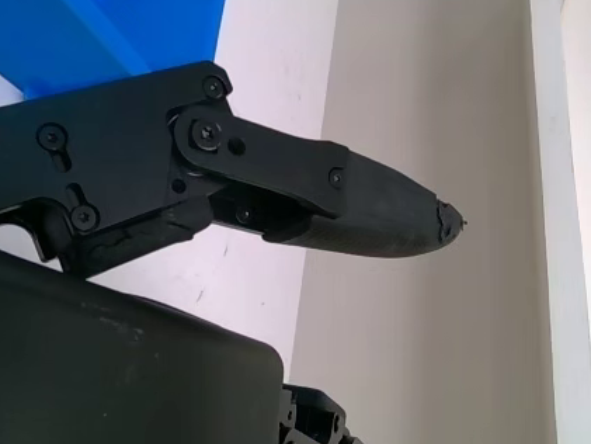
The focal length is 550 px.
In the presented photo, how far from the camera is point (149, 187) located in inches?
3.12

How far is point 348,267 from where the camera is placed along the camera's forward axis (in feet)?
1.923

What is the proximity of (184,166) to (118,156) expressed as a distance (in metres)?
0.011

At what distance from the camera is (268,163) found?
91 millimetres

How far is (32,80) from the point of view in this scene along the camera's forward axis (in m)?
0.243

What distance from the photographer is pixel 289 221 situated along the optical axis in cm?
10.2

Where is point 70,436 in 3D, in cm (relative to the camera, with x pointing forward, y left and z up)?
(6.1, 2.6, -2.4)

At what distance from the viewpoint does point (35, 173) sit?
0.070 m

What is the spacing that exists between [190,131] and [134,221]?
16mm

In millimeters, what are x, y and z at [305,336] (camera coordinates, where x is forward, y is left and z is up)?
(576, -9, -118)

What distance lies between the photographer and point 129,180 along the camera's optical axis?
7.8 cm

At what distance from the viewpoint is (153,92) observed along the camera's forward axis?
82 millimetres

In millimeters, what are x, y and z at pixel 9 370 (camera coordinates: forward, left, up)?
(56, 30, -16)

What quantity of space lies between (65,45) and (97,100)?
0.162 meters

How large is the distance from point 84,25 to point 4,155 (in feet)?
0.508

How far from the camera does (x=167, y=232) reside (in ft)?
0.273

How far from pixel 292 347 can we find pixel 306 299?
51mm
